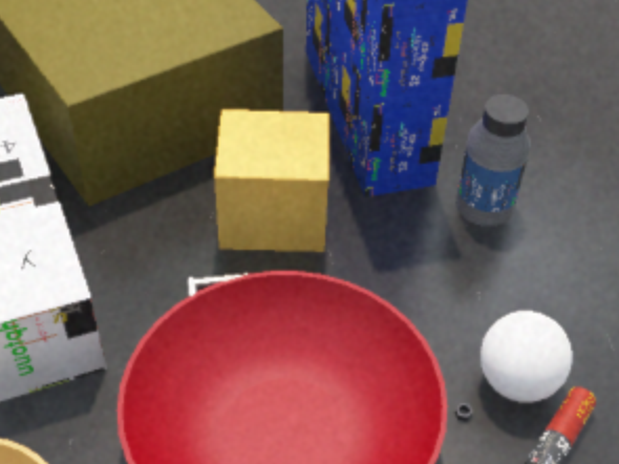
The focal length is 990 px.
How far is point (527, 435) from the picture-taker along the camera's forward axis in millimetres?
608

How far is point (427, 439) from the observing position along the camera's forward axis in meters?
0.57

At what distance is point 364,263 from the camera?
2.296ft

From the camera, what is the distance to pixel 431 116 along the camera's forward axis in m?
0.70

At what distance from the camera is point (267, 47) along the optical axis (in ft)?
2.39

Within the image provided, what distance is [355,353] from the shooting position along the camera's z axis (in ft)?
2.06

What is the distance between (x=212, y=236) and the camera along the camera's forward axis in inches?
28.10

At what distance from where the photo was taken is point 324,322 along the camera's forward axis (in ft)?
2.09
